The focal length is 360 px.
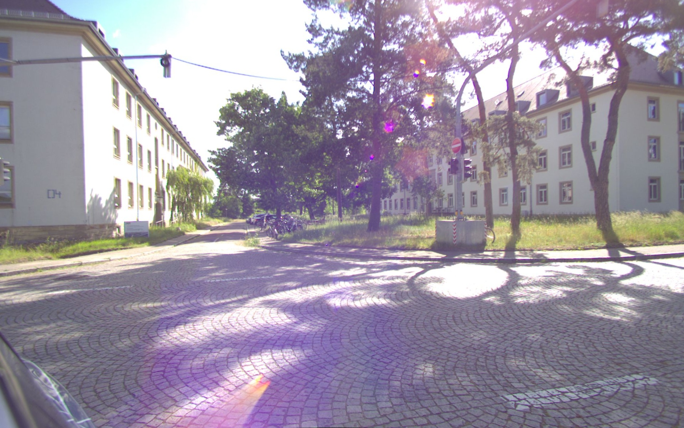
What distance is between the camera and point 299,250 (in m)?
14.7

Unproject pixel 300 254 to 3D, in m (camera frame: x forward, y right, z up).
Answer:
(14.25, -1.45, -1.61)

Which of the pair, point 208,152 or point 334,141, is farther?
point 208,152

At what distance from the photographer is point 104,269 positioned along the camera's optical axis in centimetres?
1105

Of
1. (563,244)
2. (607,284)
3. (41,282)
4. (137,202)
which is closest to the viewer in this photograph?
(607,284)

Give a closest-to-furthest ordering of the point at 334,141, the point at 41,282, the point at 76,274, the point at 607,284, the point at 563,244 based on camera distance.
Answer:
the point at 607,284, the point at 41,282, the point at 76,274, the point at 563,244, the point at 334,141

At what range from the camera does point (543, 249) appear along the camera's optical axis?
12605 millimetres

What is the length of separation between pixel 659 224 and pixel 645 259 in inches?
208

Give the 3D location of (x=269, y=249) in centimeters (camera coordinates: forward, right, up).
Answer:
(1635, -310, -164)

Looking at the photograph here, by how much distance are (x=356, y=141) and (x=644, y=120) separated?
30.2 meters

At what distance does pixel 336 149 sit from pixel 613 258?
10.5 metres

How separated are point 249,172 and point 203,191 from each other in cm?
855

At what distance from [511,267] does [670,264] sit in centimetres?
449

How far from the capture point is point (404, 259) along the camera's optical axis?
1194 centimetres

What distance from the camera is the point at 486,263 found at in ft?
35.9

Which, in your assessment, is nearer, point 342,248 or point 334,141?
point 342,248

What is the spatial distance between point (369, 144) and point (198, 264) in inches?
372

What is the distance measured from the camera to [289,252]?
15.0 meters

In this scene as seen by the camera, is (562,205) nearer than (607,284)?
No

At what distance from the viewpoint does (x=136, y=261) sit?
1266 cm

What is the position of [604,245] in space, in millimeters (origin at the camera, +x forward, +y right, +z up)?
(12965, 9778, -1150)

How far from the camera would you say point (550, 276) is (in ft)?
25.4

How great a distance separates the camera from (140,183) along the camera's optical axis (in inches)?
1229
